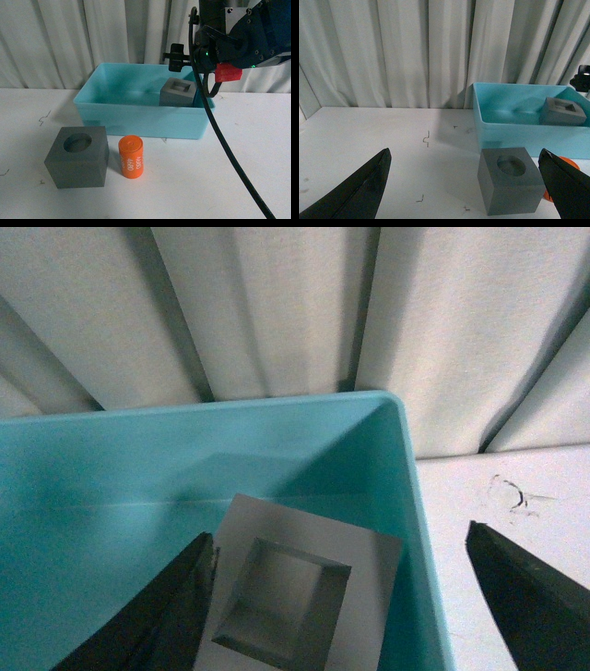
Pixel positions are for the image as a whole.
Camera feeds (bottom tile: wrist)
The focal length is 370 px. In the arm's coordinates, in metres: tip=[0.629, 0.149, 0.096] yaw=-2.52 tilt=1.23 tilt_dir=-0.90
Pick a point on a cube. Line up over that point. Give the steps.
Cube: pixel (295, 598)
Going straight down, the gripper lands at: (337, 617)
Error right in the picture ≈ -0.019 m
Error up in the picture ≈ 0.010 m
Picture right, in the arm's axes = (cos(yaw), sin(yaw)) = (cos(-2.52), sin(-2.52)) = (-0.813, -0.582)
Picture up, in the arm's axes = (-sin(yaw), cos(yaw)) = (0.582, -0.813)
Move = error right * picture right + error up * picture up = -0.019 * (-0.813, -0.582) + 0.010 * (0.582, -0.813) = (0.021, 0.003) m
New position = tip + move = (0.629, 0.149) + (0.021, 0.003) = (0.650, 0.152) m
Length of the move = sqrt(0.021^2 + 0.003^2) = 0.021 m
Lined up already (within 0.02 m)? 0.021 >= 0.02, so no
